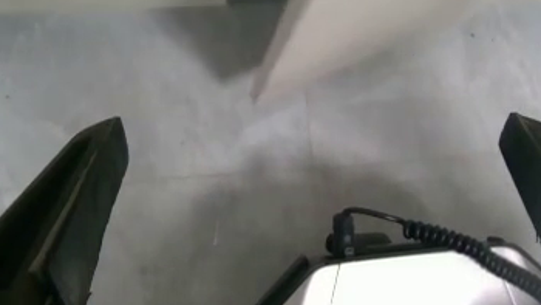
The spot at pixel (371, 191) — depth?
About 76.8 cm from the camera.
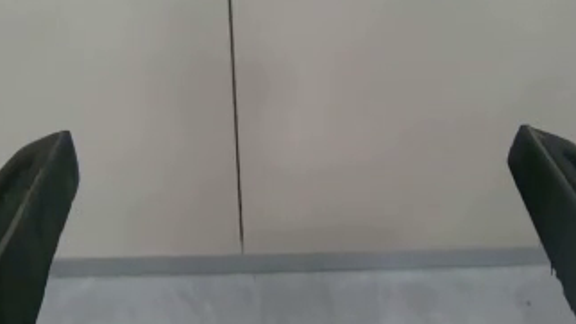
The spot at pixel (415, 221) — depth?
About 73.0 cm from the camera.
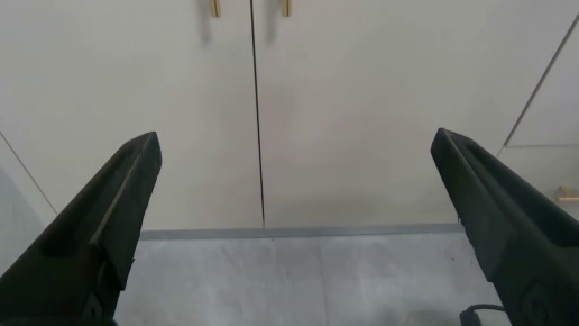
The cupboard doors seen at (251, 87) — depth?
About 48.4 cm from the camera.
